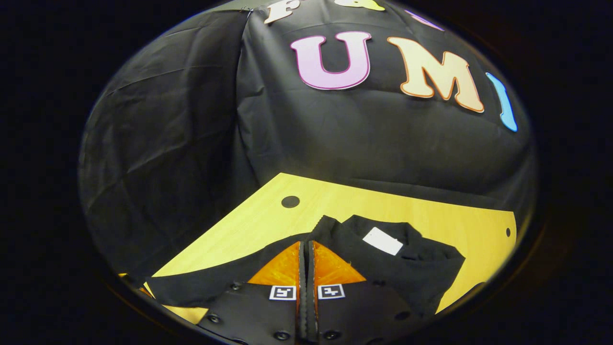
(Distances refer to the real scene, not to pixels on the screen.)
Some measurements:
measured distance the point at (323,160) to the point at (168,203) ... 73.5cm
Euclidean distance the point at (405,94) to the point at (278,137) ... 55.2cm
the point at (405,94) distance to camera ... 33.4cm
